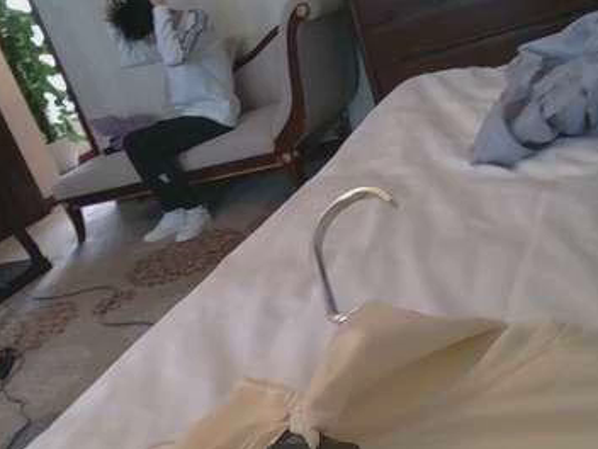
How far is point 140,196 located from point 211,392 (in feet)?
10.540

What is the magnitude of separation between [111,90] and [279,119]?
1630 millimetres

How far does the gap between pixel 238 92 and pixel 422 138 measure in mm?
2709

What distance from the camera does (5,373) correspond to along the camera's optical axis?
242.9cm

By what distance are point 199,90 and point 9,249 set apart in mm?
1520

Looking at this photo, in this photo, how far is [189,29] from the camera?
3463 millimetres

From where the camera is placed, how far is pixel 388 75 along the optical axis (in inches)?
120.66

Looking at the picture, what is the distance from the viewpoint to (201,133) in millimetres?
3361

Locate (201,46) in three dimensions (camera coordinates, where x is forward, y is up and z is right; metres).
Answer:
(3.551, 0.910, -0.506)

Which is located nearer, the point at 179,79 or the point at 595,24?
the point at 595,24

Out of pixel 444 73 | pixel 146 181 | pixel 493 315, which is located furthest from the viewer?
pixel 146 181

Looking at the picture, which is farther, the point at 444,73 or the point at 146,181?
the point at 146,181

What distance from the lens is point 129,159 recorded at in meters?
3.558

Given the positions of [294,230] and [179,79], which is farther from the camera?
[179,79]

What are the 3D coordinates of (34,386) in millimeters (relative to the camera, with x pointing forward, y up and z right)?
(2241, -563, -919)

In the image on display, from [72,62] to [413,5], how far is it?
7.788ft

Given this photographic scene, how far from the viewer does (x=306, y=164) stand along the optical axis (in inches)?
142.40

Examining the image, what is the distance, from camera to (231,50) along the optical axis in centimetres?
376.6

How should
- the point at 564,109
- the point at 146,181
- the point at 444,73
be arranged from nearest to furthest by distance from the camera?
the point at 564,109
the point at 444,73
the point at 146,181

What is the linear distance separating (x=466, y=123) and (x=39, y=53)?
14.967 ft

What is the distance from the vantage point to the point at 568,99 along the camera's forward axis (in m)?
0.888

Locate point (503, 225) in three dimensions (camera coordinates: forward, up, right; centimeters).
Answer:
(71.3, -0.2, 21.5)

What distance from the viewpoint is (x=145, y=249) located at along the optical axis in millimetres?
3340
